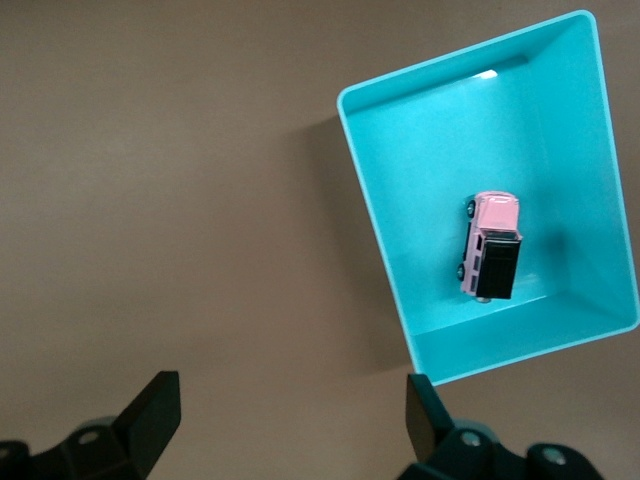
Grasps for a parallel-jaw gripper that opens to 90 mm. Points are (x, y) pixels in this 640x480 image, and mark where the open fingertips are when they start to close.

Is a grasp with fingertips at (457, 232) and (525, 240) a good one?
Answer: Yes

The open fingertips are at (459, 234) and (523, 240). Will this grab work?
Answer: Yes

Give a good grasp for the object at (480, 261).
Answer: [[455, 245], [520, 259]]

